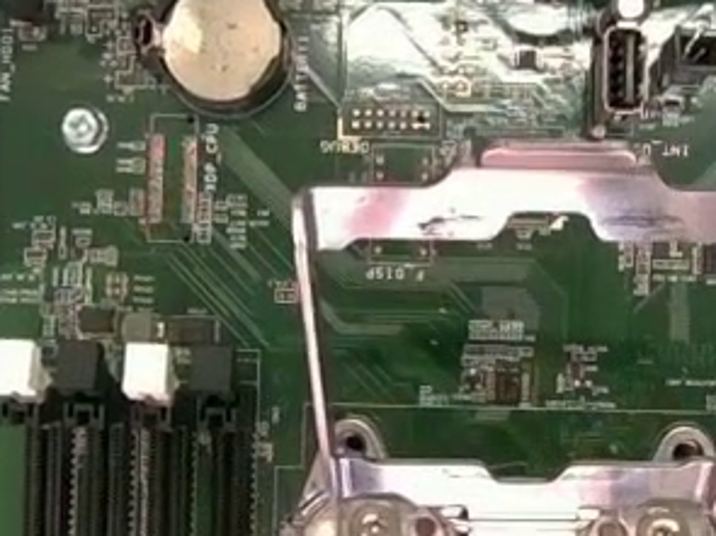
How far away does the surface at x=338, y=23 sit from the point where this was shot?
0.168 m

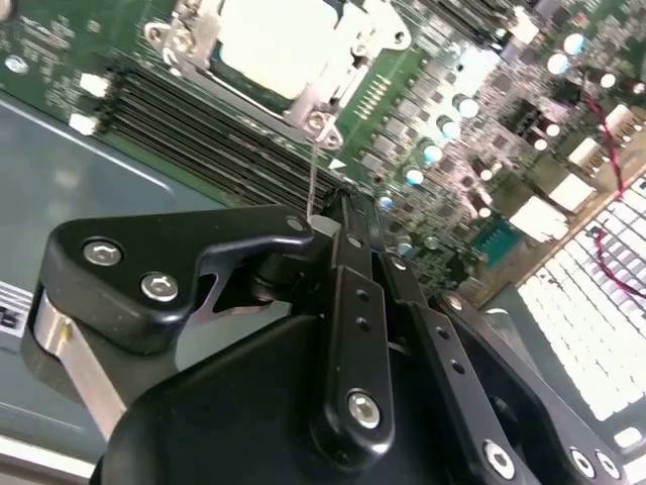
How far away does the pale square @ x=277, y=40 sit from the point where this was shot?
0.173 m

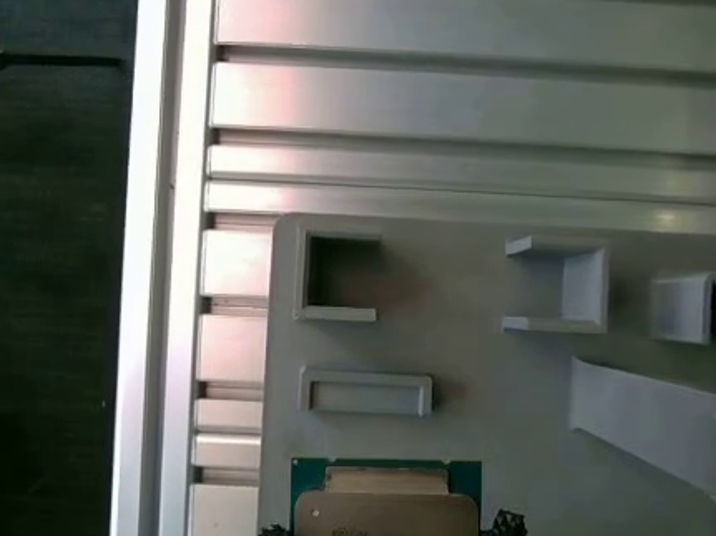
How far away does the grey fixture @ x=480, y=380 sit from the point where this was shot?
0.302 m

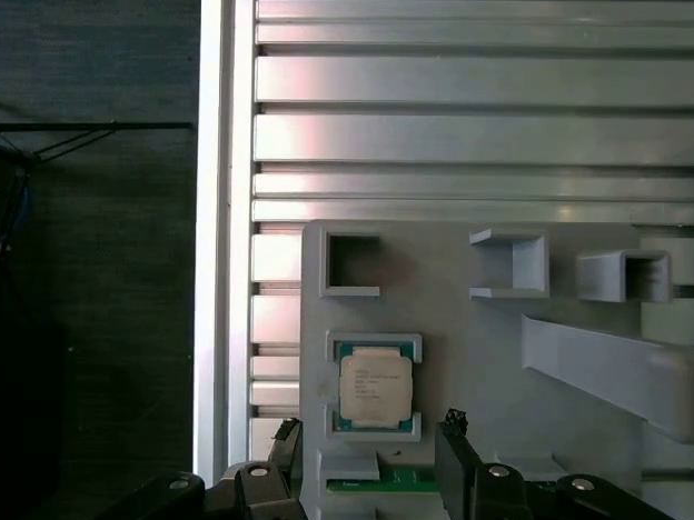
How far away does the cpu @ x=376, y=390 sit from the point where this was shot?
0.262 m

